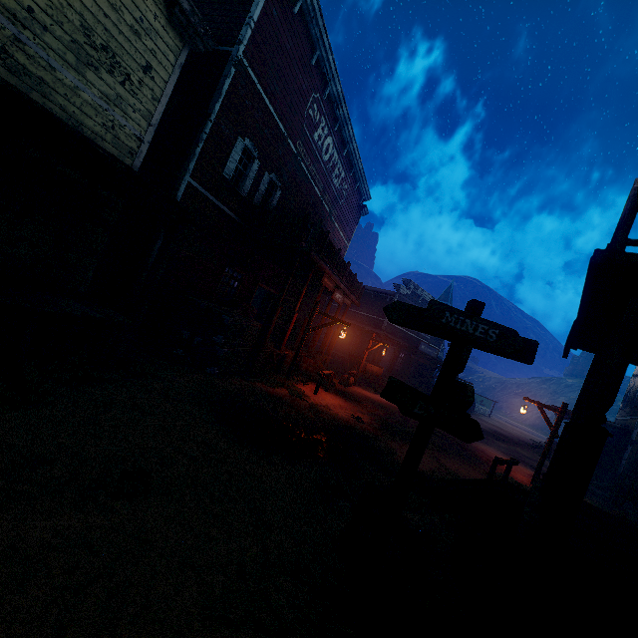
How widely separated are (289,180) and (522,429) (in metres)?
51.1

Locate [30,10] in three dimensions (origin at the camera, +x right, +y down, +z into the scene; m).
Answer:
(-4.79, -5.12, 5.30)

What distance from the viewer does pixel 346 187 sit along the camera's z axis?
789 inches

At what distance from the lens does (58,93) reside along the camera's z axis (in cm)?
599

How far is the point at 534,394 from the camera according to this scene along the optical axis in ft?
252

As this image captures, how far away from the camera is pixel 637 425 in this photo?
20.5 metres

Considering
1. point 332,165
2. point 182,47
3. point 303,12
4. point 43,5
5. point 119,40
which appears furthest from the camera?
point 332,165

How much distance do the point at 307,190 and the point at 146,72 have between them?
30.4 feet

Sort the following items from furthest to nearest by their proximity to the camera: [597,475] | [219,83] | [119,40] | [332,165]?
[597,475]
[332,165]
[219,83]
[119,40]

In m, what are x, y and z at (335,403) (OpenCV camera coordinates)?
(0.63, 3.24, 12.28)

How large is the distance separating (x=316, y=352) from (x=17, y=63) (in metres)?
15.9

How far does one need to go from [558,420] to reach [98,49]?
17406mm

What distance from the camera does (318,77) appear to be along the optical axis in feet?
43.5

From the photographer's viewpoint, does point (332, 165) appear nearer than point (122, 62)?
No

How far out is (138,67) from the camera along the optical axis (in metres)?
7.04

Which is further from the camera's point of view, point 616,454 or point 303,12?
point 616,454

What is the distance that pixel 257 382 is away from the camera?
1052 centimetres

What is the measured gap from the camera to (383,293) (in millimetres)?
26906

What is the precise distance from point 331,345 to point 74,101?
52.8 ft

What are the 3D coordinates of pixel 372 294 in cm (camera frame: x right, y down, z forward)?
(466, -214, 2789)

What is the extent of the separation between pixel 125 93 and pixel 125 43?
2.93ft

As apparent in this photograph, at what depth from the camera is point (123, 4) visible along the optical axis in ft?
21.0

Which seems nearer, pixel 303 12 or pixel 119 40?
pixel 119 40
